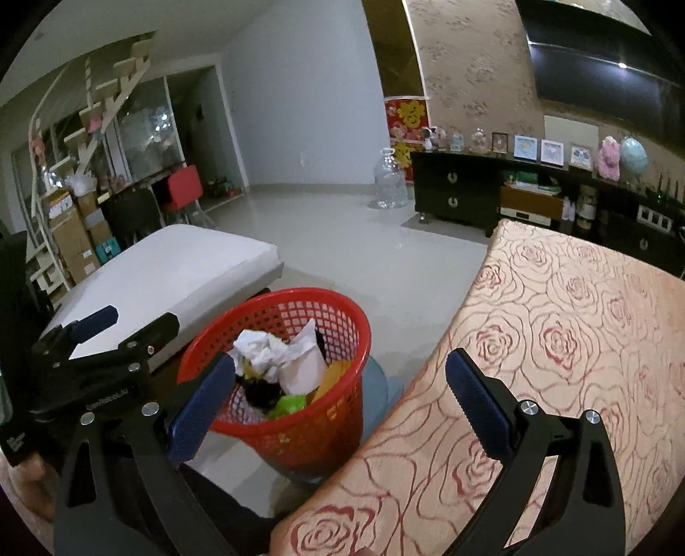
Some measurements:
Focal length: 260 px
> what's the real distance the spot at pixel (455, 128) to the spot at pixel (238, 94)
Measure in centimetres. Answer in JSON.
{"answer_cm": 272.6}
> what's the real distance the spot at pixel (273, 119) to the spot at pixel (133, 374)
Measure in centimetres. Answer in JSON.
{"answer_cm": 305.7}
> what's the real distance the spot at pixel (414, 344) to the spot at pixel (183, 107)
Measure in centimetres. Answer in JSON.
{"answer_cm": 531.0}
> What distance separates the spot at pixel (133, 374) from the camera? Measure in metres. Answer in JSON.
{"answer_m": 0.091}
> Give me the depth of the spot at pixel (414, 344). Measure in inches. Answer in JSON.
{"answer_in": 31.5}
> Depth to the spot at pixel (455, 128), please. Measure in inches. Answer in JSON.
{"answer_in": 55.8}
